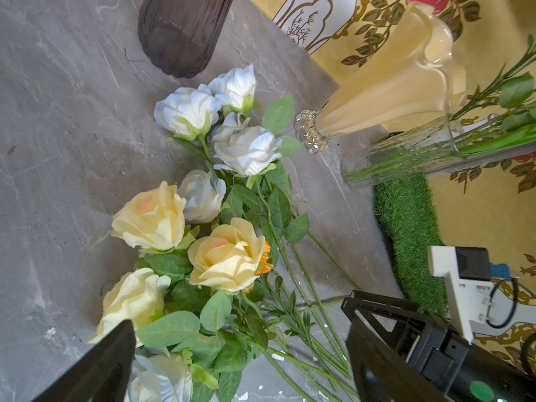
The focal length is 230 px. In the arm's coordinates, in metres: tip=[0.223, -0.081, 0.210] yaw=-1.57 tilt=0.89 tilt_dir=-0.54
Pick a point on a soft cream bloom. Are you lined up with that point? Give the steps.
Soft cream bloom: at (149, 223)
Where the gripper would land if lowered straight down: (154, 297)
Offset right in the image ~ -0.016 m
Offset up in the image ~ 0.059 m
Image right, in the arm's axes = (cos(yaw), sin(yaw)) = (cos(-1.57), sin(-1.57)) = (0.001, -1.000)
Image up, in the arm's axes = (-sin(yaw), cos(yaw)) = (1.000, 0.001)
Move = offset right * image right + offset up * image up = -0.016 * (0.001, -1.000) + 0.059 * (1.000, 0.001) = (0.059, 0.016) m
Goal = tip + move = (0.223, -0.081) + (0.059, 0.016) = (0.282, -0.065) m
Length of the move = sqrt(0.059**2 + 0.016**2) = 0.061 m
Lined up (within 0.02 m)? 0.061 >= 0.02, so no
